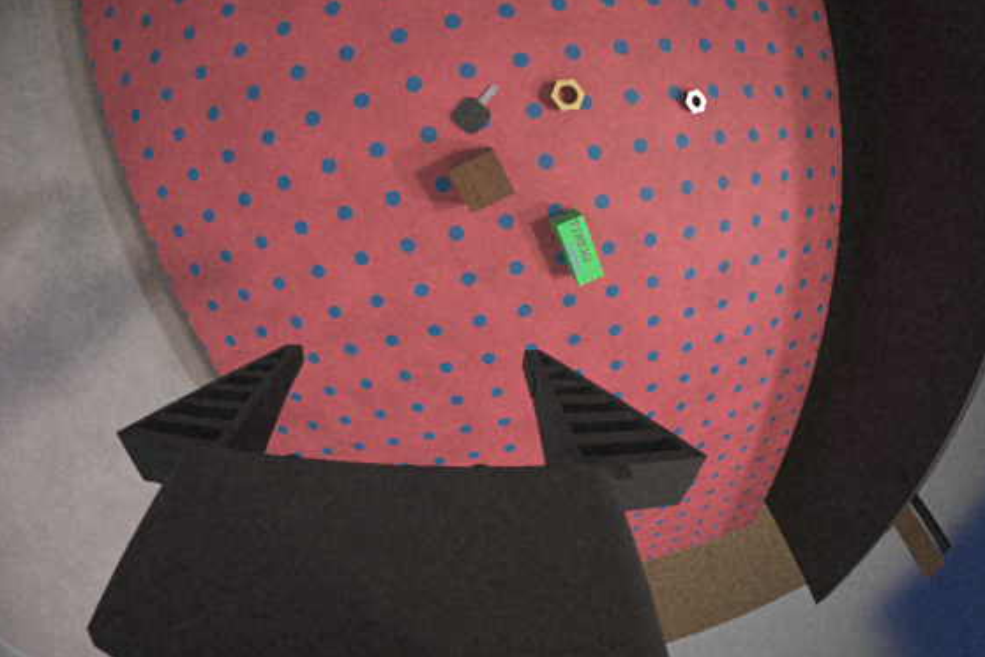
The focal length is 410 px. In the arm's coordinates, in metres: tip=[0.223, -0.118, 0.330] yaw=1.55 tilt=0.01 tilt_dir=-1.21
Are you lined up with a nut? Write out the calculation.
Nut: at (574, 90)
Where the gripper would land: (437, 201)
Offset right in the picture ≈ 0.113 m
Offset up in the picture ≈ 0.105 m
Picture right, in the arm's axes = (cos(yaw), sin(yaw)) = (cos(1.55), sin(1.55)) = (0.021, 1.000)
Picture up, in the arm's axes = (-sin(yaw), cos(yaw)) = (-1.000, 0.021)
Move = offset right * picture right + offset up * picture up = 0.113 * (0.021, 1.000) + 0.105 * (-1.000, 0.021) = (-0.103, 0.115) m
Target = tip + move = (0.223, -0.118) + (-0.103, 0.115) = (0.120, -0.003) m
Length of the move = sqrt((-0.103)^2 + 0.115^2) = 0.154 m
Lined up (within 0.02 m)? 0.154 >= 0.02, so no
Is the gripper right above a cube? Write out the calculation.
Cube: at (481, 179)
Where the gripper would land: (437, 201)
Offset right in the picture ≈ 0.034 m
Offset up in the picture ≈ 0.027 m
Picture right, in the arm's axes = (cos(yaw), sin(yaw)) = (cos(1.55), sin(1.55)) = (0.021, 1.000)
Picture up, in the arm's axes = (-sin(yaw), cos(yaw)) = (-1.000, 0.021)
Move = offset right * picture right + offset up * picture up = 0.034 * (0.021, 1.000) + 0.027 * (-1.000, 0.021) = (-0.026, 0.035) m
Target = tip + move = (0.223, -0.118) + (-0.026, 0.035) = (0.197, -0.083) m
Length of the move = sqrt((-0.026)^2 + 0.035^2) = 0.044 m
Lined up (within 0.02 m)? 0.044 >= 0.02, so no
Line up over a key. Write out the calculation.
Key: at (473, 112)
Where the gripper would land: (437, 201)
Offset right in the picture ≈ 0.029 m
Offset up in the picture ≈ 0.080 m
Picture right, in the arm's axes = (cos(yaw), sin(yaw)) = (cos(1.55), sin(1.55)) = (0.021, 1.000)
Picture up, in the arm's axes = (-sin(yaw), cos(yaw)) = (-1.000, 0.021)
Move = offset right * picture right + offset up * picture up = 0.029 * (0.021, 1.000) + 0.080 * (-1.000, 0.021) = (-0.079, 0.031) m
Target = tip + move = (0.223, -0.118) + (-0.079, 0.031) = (0.144, -0.087) m
Length of the move = sqrt((-0.079)^2 + 0.031^2) = 0.085 m
Lined up already (within 0.02 m)? 0.085 >= 0.02, so no
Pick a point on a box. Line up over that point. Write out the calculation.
Box: at (576, 246)
Where the gripper would land: (437, 201)
Offset right in the picture ≈ 0.121 m
Offset up in the picture ≈ -0.027 m
Picture right, in the arm's axes = (cos(yaw), sin(yaw)) = (cos(1.55), sin(1.55)) = (0.021, 1.000)
Picture up, in the arm's axes = (-sin(yaw), cos(yaw)) = (-1.000, 0.021)
Move = offset right * picture right + offset up * picture up = 0.121 * (0.021, 1.000) + (-0.027) * (-1.000, 0.021) = (0.030, 0.120) m
Target = tip + move = (0.223, -0.118) + (0.030, 0.120) = (0.253, 0.002) m
Length of the move = sqrt(0.030^2 + 0.120^2) = 0.124 m
Lined up already (within 0.02 m)? 0.124 >= 0.02, so no
